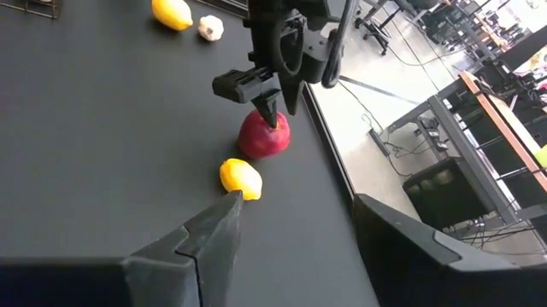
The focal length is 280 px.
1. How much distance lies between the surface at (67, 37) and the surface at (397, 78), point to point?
Approx. 419.2 cm
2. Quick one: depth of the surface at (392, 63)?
Approx. 414.3 cm
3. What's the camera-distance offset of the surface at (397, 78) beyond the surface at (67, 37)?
Approx. 353.3 cm
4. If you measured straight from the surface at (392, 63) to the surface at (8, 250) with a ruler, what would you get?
Approx. 463.0 cm
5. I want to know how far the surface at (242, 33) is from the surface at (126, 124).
Approx. 39.1 cm
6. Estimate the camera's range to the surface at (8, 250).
Approx. 24.9 cm
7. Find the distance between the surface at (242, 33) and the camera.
Approx. 65.2 cm
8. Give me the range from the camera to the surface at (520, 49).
Approx. 259.5 cm
